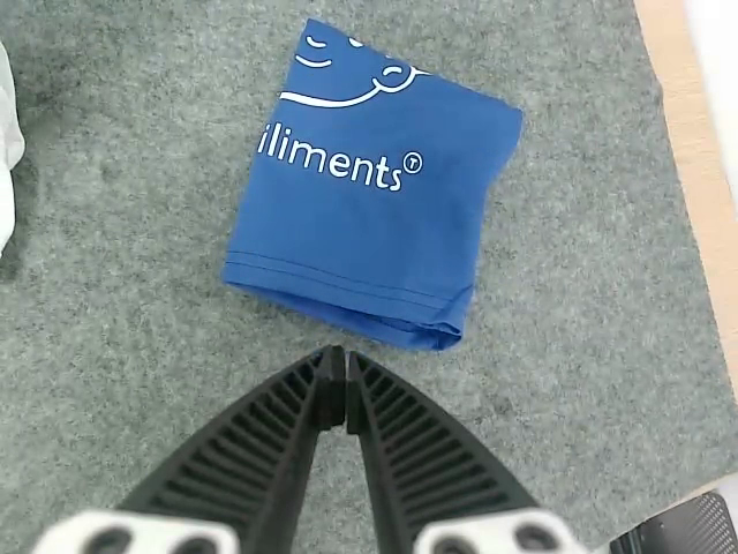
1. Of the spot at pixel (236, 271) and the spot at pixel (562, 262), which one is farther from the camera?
The spot at pixel (562, 262).
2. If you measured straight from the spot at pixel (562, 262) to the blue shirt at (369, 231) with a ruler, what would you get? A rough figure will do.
14 cm.
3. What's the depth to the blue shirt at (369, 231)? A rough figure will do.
28 cm.
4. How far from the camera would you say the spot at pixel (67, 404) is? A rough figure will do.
26 cm.
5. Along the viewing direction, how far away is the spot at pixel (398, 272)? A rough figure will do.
28 cm.
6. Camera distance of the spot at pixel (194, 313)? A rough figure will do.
28 cm.
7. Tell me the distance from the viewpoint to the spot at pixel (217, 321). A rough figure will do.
28 cm.
